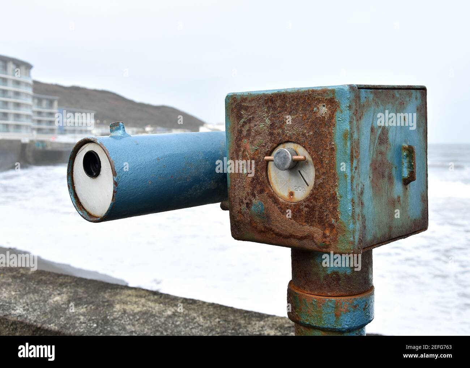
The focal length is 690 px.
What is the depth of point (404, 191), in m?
0.99
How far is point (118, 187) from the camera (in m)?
0.89
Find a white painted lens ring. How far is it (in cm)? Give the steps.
Pixel: (88, 186)
Opposite edges: (86, 138), (95, 222)
Size in the image = sqrt((95 - 86)**2 + (222 - 138)**2) = 84 px
Real size ~ 11.4 cm
Depth = focal length * real size / size in the image = 690 * 11.4 / 84 = 93.6 cm
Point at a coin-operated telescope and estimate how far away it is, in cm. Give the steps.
Pixel: (284, 186)
Opposite edges: (70, 163), (425, 197)
Size in the image = sqrt((425 - 70)**2 + (197 - 163)**2) = 357 px
Real size ~ 48.2 cm
Depth = focal length * real size / size in the image = 690 * 48.2 / 357 = 93.2 cm
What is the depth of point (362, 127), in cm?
88.6
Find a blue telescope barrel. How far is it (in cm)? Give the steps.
Pixel: (145, 173)
Opposite edges: (67, 181), (222, 160)
Size in the image = sqrt((222 - 67)**2 + (181 - 160)**2) = 156 px
Real size ~ 21.2 cm
Depth = focal length * real size / size in the image = 690 * 21.2 / 156 = 93.8 cm
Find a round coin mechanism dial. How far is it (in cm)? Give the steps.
Pixel: (291, 172)
Opposite edges: (285, 142), (296, 201)
Size in the image = sqrt((296 - 285)**2 + (201 - 142)**2) = 60 px
Real size ~ 7.8 cm
Depth = focal length * real size / size in the image = 690 * 7.8 / 60 = 89.7 cm
